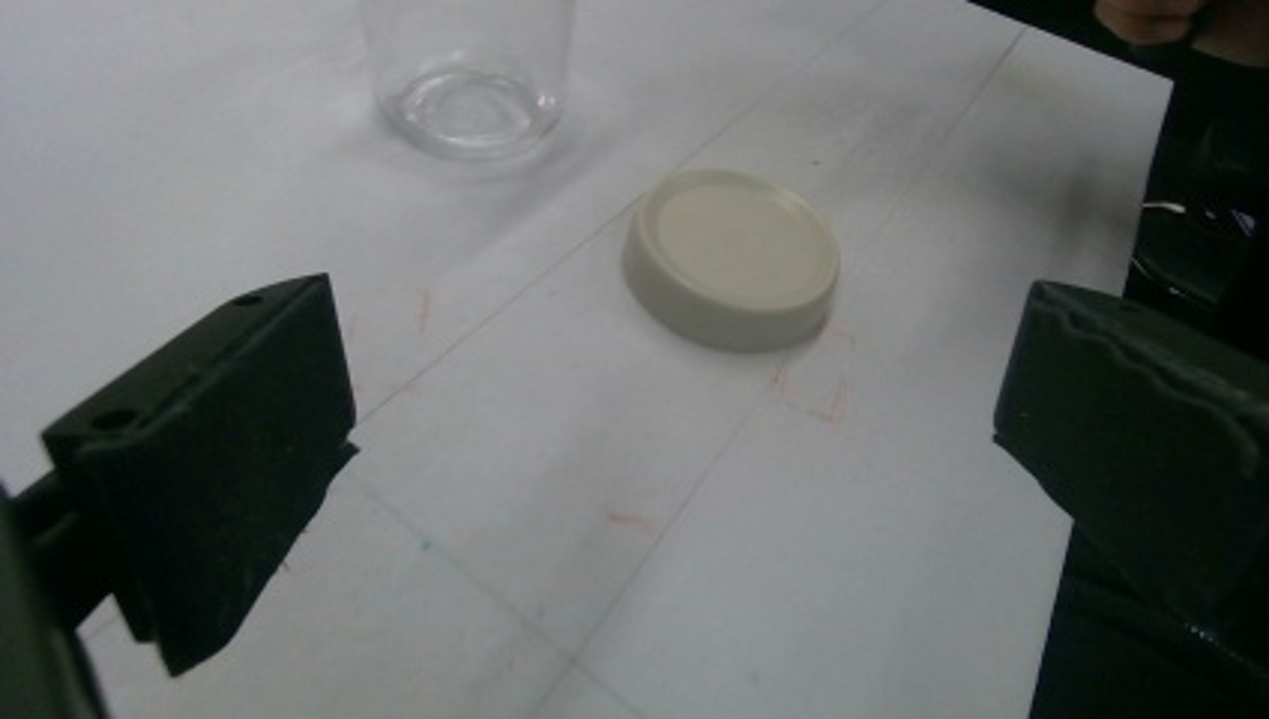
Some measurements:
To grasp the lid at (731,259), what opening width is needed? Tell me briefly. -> Probably around 0.081 m.
